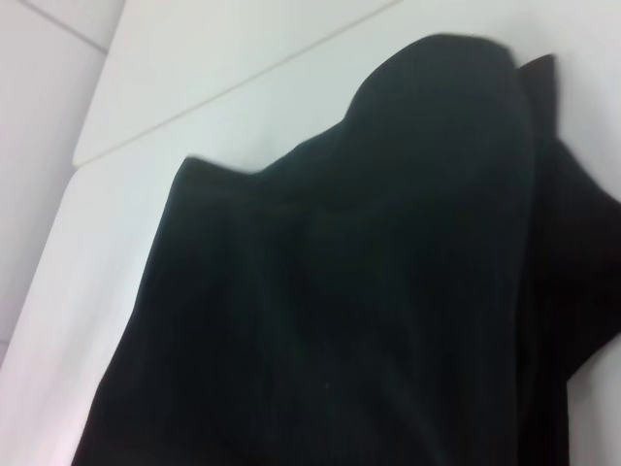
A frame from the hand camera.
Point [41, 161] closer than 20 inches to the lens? no
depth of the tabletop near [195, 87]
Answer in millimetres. About 547 millimetres from the camera.
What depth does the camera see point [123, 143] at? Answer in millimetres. Maybe 631 millimetres.
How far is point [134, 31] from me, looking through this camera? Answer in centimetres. Close to 74.9 centimetres.
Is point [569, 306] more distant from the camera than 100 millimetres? yes
